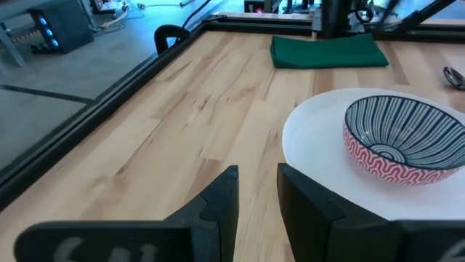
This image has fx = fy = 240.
Input: Is the gripper going to be short of the bowl near (404, 137) even after moving 40 centimetres in the direction it points? Reply YES or NO.
Output: NO
Input: Is the gripper going to be short of the plate near (315, 151) even after moving 14 centimetres in the direction it points? Reply YES or NO.
Output: YES
Input: The gripper must shift which way to line up with the plate near (315, 151), left or right?
Output: right
Input: Could you tell me how far to the left or right the bowl near (404, 137) is from the fingers?
Output: right 20.4 centimetres
